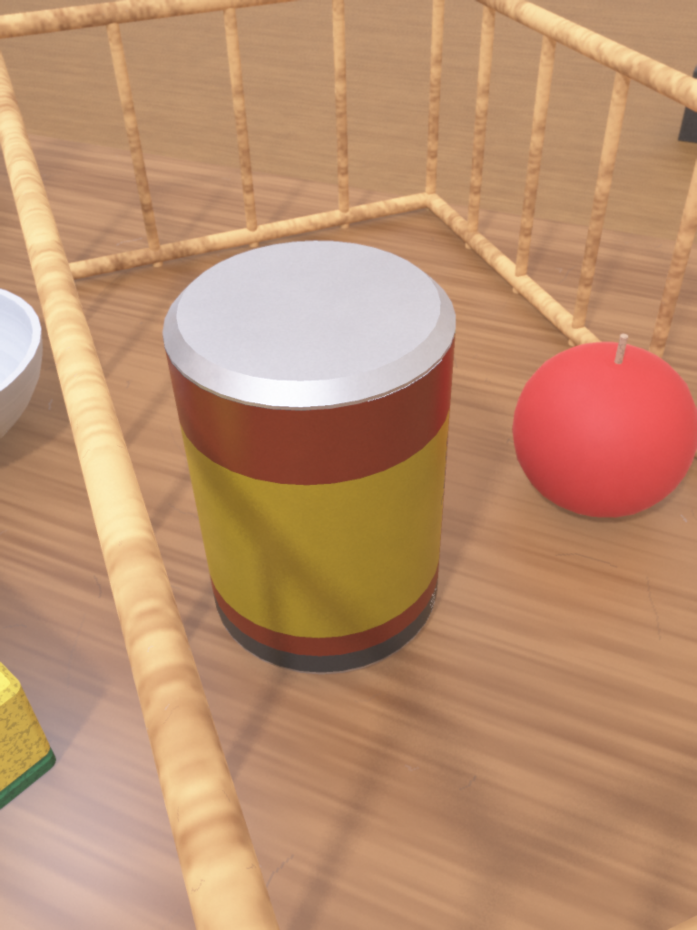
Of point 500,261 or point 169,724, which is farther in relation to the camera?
point 500,261

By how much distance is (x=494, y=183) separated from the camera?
8.236ft

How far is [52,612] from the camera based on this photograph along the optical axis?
0.932ft

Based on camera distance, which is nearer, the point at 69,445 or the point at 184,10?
the point at 69,445

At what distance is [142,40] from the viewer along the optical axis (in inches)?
143.73

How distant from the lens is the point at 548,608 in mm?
280

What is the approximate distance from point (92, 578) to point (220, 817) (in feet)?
0.680

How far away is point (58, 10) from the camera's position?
367 mm

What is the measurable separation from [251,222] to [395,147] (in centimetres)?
244.0

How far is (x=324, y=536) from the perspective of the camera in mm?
219

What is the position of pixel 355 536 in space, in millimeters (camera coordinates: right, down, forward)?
(2, 18, 221)

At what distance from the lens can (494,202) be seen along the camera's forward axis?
2421 millimetres

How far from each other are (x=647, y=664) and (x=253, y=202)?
1.017 ft

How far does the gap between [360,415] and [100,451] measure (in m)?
0.065

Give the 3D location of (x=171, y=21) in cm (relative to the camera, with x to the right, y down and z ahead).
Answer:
(-79.2, -199.0, 385.7)

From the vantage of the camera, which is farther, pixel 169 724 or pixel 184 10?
pixel 184 10

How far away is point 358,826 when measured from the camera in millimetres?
228
